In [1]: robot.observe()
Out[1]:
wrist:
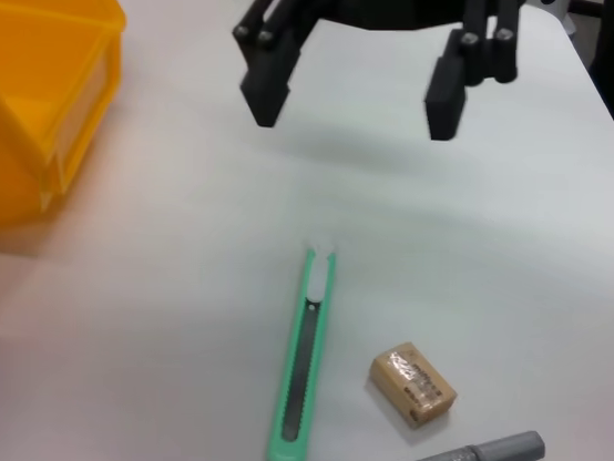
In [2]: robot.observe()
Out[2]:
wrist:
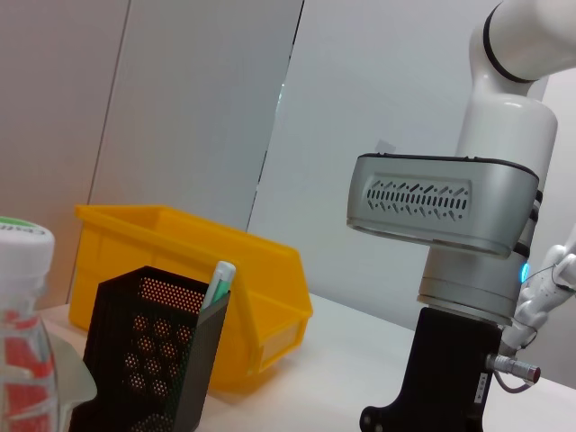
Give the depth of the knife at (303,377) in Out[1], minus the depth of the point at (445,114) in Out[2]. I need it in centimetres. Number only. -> -56.1
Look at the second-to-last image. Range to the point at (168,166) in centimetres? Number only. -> 39.2
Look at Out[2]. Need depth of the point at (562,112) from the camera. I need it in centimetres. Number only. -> 228.8
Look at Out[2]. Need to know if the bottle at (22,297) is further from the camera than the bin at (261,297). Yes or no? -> No
